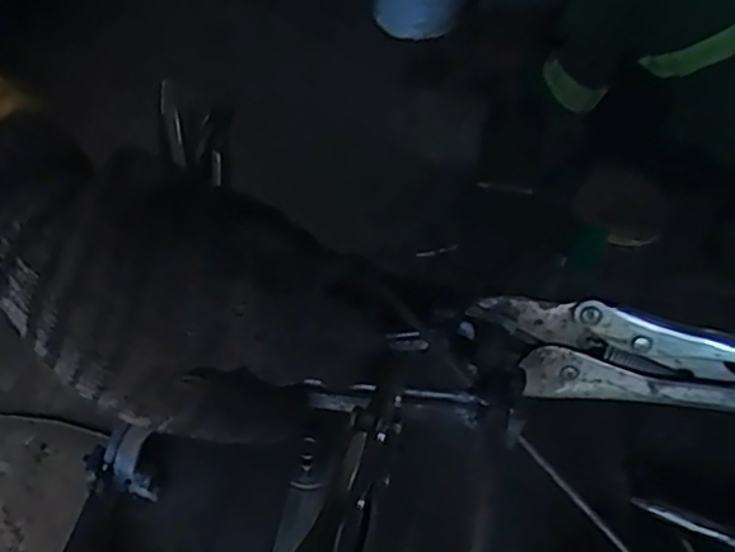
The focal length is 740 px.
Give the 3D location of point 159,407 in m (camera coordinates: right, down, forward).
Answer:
(-0.073, 0.046, 0.255)

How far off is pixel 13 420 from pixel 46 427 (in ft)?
0.222

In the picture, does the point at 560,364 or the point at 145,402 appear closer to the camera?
the point at 145,402

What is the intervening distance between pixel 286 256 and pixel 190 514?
0.548 feet

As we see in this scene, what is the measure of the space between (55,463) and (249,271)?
1.221 m

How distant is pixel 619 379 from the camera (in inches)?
12.52

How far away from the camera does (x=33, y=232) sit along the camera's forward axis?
0.808 feet

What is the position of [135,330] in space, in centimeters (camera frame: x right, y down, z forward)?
(-7.6, 1.8, 23.8)

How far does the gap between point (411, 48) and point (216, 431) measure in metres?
2.209

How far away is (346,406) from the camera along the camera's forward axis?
29.3 cm

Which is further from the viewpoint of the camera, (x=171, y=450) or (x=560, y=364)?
(x=171, y=450)

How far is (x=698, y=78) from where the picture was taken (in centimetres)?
142.9

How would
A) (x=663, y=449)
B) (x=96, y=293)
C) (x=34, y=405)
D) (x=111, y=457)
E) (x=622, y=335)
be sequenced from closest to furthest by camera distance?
1. (x=96, y=293)
2. (x=622, y=335)
3. (x=111, y=457)
4. (x=663, y=449)
5. (x=34, y=405)

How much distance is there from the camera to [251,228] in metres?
0.273

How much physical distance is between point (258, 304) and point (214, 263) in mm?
22

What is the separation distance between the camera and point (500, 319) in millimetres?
318

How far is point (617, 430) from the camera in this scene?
44.7cm

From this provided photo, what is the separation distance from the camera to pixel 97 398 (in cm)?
25.6

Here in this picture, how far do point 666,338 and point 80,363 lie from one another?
0.228m

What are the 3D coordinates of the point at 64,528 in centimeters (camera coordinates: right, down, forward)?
(-52.6, 43.7, 122.4)

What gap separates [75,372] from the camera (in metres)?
0.252

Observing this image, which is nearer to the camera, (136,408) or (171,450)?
(136,408)

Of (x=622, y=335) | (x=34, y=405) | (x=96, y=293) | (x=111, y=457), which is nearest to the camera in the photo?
(x=96, y=293)
